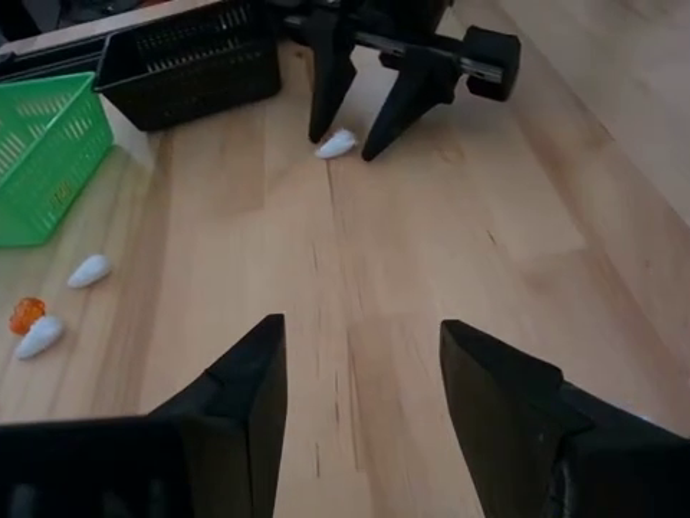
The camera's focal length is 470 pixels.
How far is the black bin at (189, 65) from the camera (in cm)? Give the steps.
Physical size ≈ 14.1 cm
Edges: (99, 92), (273, 40)
Size in pixels = √((273 - 99)² + (92 - 40)²) = 182 px
Depth = focal length × physical size / size in pixels = 470 × 14.1 / 182 = 36.4 cm
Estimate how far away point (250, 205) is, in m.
0.318
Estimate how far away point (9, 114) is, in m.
0.400
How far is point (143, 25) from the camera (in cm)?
42.5
